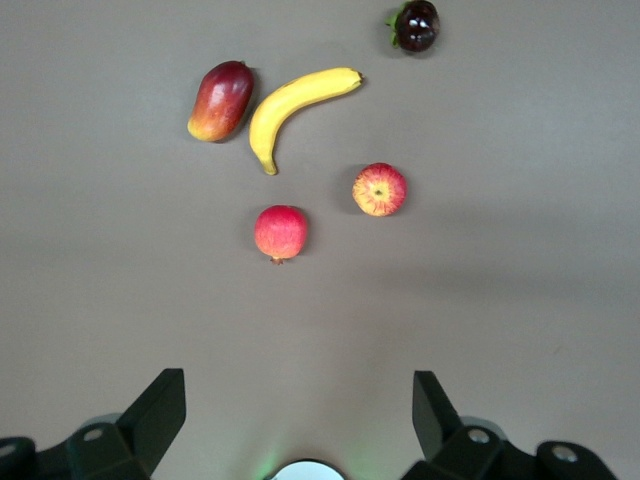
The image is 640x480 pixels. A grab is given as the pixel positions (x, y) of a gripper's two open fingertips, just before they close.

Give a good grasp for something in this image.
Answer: [[275, 85], [305, 118]]

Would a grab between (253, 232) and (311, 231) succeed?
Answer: Yes

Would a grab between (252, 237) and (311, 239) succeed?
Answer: Yes

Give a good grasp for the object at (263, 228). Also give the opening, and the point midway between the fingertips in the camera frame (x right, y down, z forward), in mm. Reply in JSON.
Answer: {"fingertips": [[258, 210], [304, 251]], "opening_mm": 90, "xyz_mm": [-61, -20, 572]}

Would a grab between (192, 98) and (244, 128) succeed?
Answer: Yes

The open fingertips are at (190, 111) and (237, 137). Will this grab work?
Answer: Yes

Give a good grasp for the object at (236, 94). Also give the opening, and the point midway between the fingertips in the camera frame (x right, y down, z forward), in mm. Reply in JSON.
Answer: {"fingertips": [[196, 88], [250, 116]], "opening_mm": 86, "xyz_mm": [-142, -202, 549]}

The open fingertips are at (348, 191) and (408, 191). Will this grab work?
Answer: Yes

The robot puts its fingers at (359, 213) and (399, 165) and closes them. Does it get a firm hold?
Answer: Yes

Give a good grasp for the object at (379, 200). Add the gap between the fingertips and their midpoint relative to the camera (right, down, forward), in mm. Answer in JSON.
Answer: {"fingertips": [[354, 208], [404, 167]], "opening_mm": 90, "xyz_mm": [79, -79, 552]}

